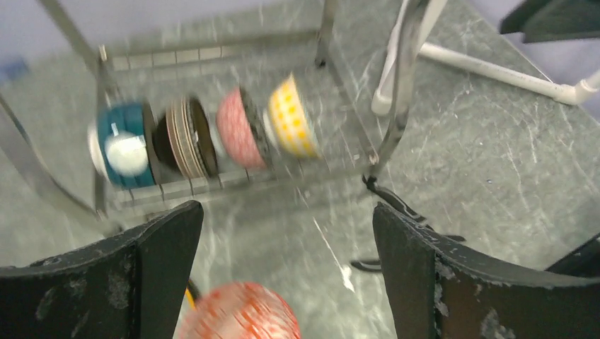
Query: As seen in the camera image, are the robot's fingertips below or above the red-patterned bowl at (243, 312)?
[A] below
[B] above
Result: [B]
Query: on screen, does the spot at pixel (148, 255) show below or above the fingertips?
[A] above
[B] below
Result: [B]
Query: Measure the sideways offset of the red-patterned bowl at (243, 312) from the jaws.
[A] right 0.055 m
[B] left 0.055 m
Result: [B]
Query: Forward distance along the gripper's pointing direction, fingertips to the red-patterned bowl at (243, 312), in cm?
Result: 0.8 cm
